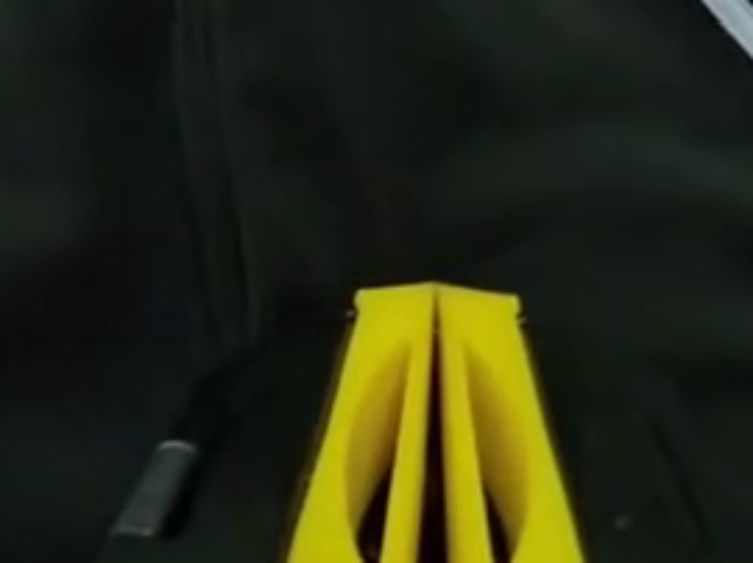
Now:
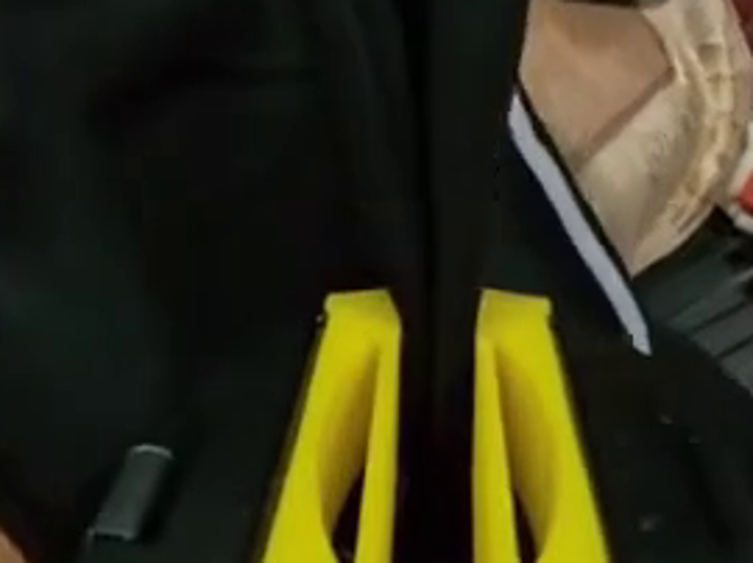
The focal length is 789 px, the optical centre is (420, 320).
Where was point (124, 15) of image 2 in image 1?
[250, 53]
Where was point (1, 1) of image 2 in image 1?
[90, 66]
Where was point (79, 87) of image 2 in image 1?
[194, 162]
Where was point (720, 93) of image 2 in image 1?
out of view
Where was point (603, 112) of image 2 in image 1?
out of view
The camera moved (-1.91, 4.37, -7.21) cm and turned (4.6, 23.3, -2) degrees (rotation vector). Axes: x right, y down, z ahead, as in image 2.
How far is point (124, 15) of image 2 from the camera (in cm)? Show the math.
Match in image 1: (250, 53)
Lens distortion: too large to triangulate
Estimated depth ≈ 24.1 cm
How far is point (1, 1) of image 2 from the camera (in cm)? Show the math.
Match in image 1: (90, 66)
Lens distortion: too large to triangulate
Estimated depth ≈ 21.3 cm
